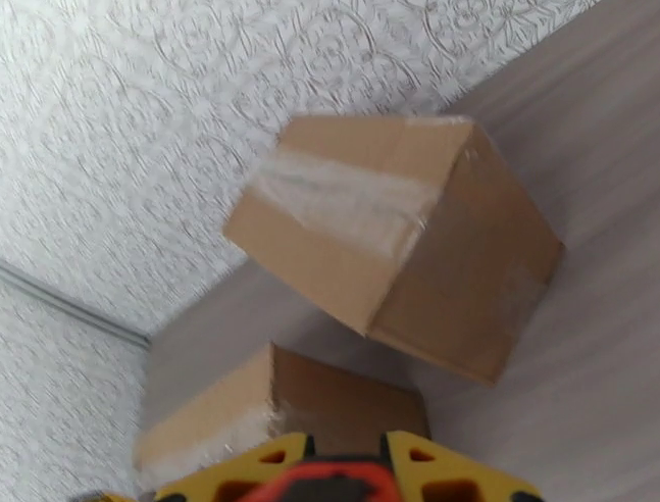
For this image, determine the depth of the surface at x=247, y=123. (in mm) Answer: 542
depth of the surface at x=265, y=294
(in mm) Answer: 605
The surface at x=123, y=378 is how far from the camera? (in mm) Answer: 852
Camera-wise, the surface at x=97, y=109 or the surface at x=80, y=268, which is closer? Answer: surface at x=97, y=109
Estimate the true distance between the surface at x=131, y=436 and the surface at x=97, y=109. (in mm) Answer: 672
